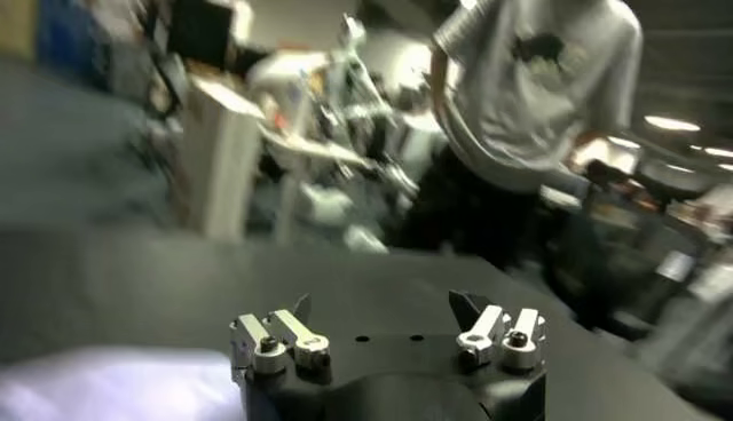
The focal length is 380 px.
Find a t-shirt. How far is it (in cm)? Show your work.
Location: (548, 53)
Opposite edges: (454, 96), (632, 96)
Size in pixels = 632 − 454 = 178 px
True size ≈ 50.6 cm
Depth = focal length × true size / size in pixels = 380 × 50.6 / 178 = 108.0 cm
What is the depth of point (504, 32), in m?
1.055
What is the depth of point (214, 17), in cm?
181.9
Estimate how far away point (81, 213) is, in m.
2.052
